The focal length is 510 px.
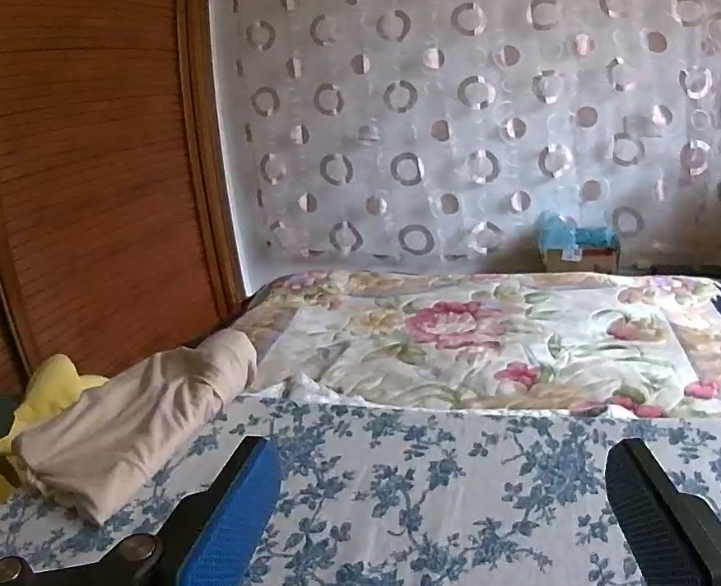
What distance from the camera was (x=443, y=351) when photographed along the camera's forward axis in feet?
3.850

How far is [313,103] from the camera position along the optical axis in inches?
85.64

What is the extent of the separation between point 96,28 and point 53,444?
942 millimetres

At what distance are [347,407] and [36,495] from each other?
1.134 ft

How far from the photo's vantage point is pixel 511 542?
1.080 ft

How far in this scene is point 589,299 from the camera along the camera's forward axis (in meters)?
1.332

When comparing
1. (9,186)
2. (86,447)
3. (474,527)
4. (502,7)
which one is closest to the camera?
(474,527)

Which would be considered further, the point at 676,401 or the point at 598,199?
the point at 598,199

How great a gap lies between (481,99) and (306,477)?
1.873 m

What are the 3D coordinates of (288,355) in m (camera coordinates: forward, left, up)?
(1.231, 0.170, -0.144)

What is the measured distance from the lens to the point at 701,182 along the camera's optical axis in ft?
5.871

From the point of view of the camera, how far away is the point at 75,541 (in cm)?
37.6

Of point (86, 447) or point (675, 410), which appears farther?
point (675, 410)

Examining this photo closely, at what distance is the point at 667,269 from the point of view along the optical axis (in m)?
1.848

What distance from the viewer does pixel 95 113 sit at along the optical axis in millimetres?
1001

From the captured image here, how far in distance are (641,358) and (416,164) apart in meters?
1.367

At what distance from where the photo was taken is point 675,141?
5.835 feet

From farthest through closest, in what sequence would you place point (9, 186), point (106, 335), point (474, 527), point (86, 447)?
point (106, 335) > point (9, 186) > point (86, 447) > point (474, 527)

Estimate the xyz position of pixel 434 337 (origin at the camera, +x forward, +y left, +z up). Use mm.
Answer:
(1247, -176, -107)

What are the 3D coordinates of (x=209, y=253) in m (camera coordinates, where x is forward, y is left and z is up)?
(1.437, 0.424, 0.113)

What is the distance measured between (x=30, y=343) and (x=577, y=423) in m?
0.925

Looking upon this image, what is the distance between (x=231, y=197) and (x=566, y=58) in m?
1.612

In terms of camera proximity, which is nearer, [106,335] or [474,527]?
[474,527]
